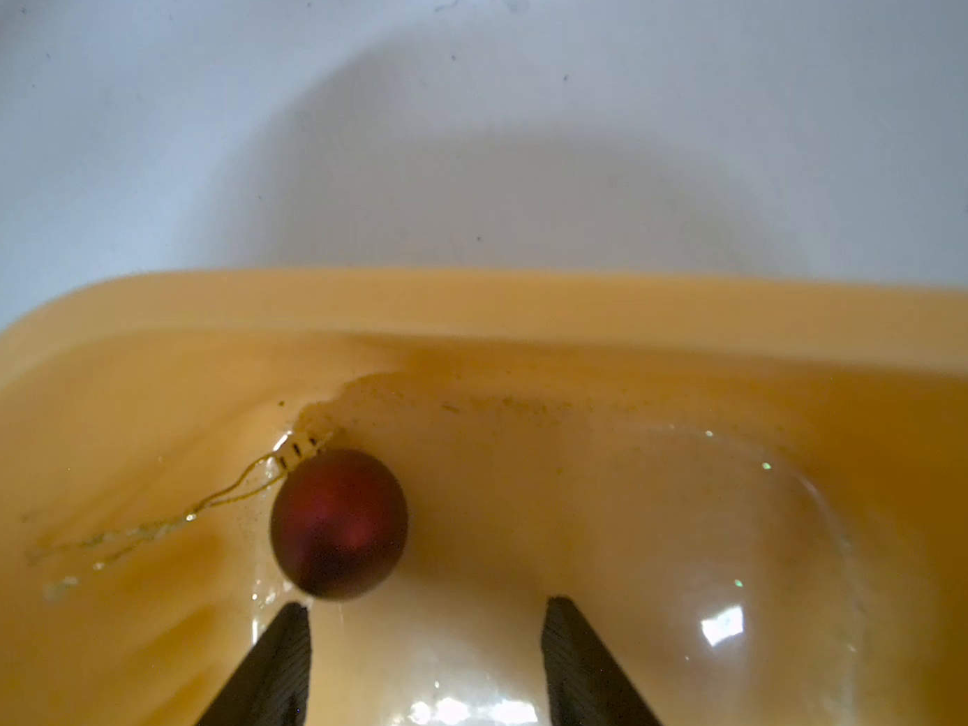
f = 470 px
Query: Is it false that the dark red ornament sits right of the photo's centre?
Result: yes
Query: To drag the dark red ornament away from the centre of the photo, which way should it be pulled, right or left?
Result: left
